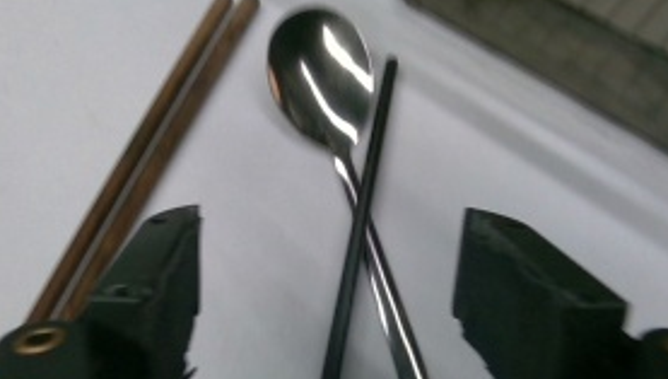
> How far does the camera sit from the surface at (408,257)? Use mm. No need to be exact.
159 mm.
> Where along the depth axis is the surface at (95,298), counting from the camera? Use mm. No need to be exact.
65 mm.
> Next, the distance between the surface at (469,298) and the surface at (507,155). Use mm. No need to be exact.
90 mm.
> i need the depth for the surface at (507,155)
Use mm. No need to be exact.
177 mm.
